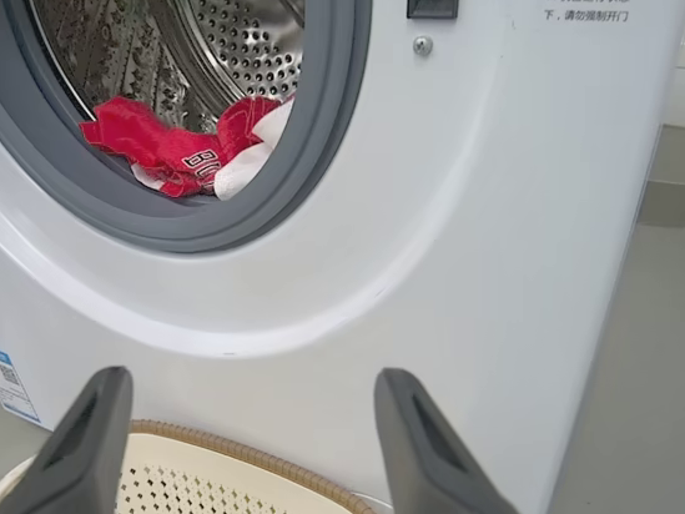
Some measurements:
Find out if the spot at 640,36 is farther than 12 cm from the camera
yes
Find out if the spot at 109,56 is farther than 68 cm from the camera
no
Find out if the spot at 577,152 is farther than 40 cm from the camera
no
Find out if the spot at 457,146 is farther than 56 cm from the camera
no
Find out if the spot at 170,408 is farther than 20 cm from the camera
yes
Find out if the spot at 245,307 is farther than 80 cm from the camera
no
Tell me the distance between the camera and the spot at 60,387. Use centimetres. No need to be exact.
56 cm
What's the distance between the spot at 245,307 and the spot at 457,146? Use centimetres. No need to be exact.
19 cm
